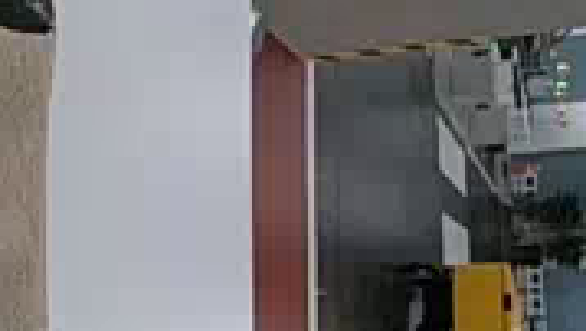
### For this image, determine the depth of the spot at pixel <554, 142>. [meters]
11.618 m or so.

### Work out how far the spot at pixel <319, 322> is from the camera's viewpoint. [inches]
124.8 in from the camera.

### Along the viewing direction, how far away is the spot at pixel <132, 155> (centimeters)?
I'd estimate 37.1 cm.

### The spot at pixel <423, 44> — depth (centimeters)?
The camera is 289.5 cm from the spot at pixel <423, 44>.

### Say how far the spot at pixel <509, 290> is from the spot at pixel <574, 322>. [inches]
Somewhere around 295.4 in.

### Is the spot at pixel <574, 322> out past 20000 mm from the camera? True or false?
False.

